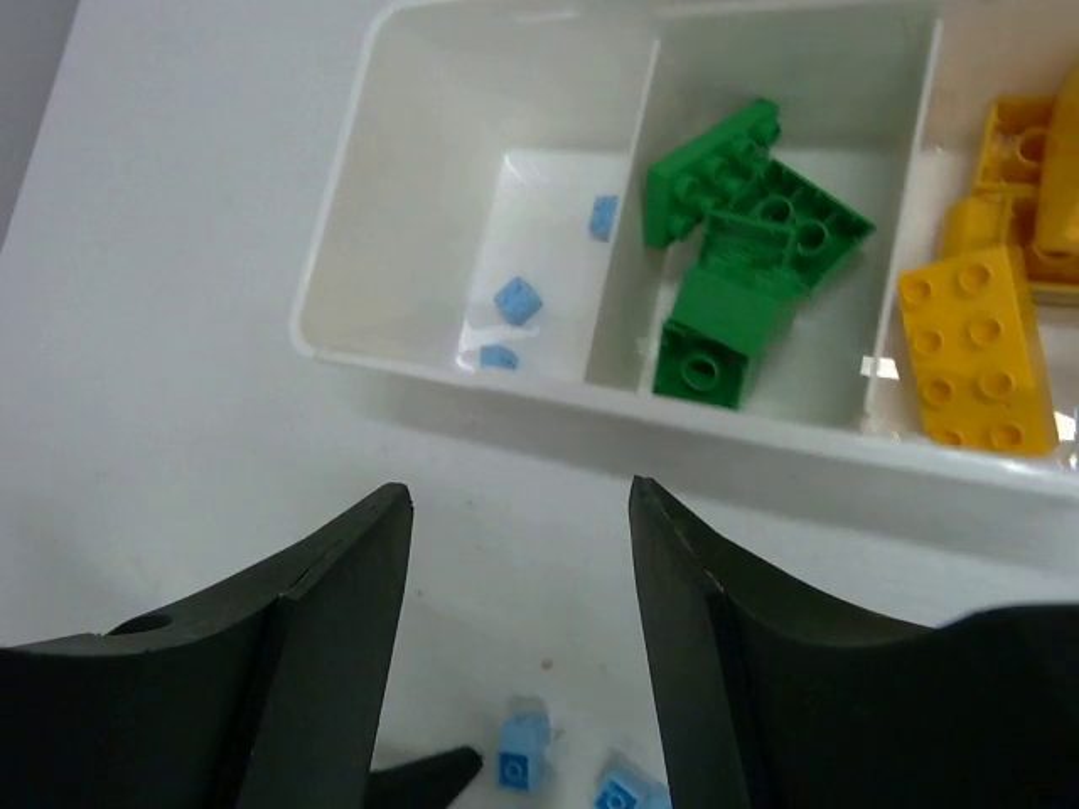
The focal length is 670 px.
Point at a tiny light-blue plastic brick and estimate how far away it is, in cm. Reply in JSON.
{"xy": [518, 302], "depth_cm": 30.2}
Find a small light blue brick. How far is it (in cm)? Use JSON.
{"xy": [601, 206], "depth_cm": 28.8}
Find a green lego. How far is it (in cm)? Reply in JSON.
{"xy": [705, 172], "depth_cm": 23.0}
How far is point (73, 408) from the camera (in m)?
0.446
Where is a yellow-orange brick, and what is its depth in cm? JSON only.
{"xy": [968, 307], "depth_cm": 19.9}
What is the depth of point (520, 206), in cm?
32.1
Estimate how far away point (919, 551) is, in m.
0.230
